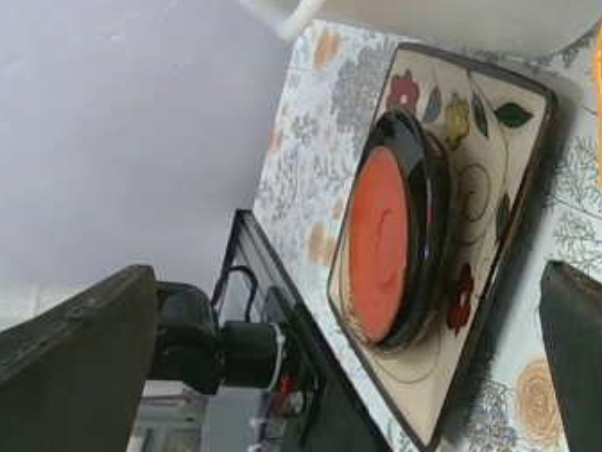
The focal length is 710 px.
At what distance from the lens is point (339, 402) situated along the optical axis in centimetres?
56.4

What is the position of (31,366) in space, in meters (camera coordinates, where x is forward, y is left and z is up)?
(0.095, 0.035, -0.018)

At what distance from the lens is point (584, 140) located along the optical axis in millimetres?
328

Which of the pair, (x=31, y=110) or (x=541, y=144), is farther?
(x=31, y=110)

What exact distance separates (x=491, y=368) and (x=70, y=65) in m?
0.66

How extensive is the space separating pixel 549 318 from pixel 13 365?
3.91 inches

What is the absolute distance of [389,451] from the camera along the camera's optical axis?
489 millimetres

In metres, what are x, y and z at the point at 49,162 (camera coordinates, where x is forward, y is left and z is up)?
(0.887, 0.309, 0.079)

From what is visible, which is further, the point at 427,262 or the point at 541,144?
the point at 427,262

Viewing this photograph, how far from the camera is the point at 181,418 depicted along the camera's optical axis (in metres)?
1.02

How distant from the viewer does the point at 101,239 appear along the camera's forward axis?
938 mm

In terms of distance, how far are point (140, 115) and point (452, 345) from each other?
0.61 m

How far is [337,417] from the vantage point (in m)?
0.56

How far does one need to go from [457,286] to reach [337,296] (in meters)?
0.16

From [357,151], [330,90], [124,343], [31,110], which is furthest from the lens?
[31,110]

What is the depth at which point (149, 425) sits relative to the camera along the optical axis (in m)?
1.02

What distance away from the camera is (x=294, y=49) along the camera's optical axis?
85.5 cm

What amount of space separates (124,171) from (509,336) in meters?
0.65

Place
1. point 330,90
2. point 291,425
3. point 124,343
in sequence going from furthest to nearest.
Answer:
1. point 330,90
2. point 291,425
3. point 124,343

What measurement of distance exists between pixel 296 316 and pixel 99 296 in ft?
1.84

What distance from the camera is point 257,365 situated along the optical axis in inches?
26.01

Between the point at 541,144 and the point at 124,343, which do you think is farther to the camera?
the point at 541,144

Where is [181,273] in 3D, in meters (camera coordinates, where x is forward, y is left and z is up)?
(0.980, 0.161, -0.064)
